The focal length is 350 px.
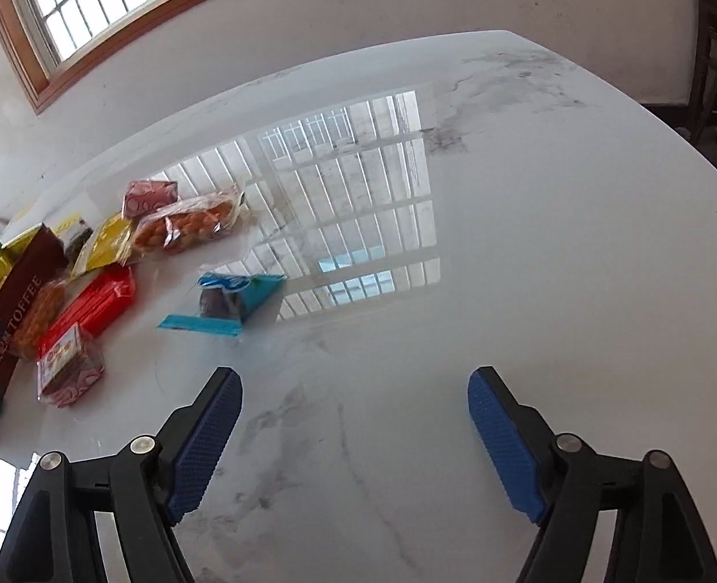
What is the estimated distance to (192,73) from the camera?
90.1cm

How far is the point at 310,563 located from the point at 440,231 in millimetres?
157

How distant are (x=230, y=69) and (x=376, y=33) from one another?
18.78 inches

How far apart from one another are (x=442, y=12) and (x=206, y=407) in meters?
1.213

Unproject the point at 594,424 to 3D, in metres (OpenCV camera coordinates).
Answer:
(0.083, 0.048, 0.098)

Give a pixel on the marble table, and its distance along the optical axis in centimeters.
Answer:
[529, 232], 15.9 centimeters

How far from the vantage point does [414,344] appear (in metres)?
0.138

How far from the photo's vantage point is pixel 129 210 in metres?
0.230

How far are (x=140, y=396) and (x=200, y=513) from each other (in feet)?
0.242

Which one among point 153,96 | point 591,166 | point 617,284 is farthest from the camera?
point 153,96

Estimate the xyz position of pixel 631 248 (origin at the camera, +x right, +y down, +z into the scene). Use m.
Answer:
(0.135, -0.020, 0.136)

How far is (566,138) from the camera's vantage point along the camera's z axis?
202mm

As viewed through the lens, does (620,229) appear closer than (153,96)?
Yes

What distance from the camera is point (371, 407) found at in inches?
4.96

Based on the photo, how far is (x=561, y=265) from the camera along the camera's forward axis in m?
0.142

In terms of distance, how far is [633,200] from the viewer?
15.3cm

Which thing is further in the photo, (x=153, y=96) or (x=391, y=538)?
(x=153, y=96)

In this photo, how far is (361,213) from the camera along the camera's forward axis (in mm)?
196
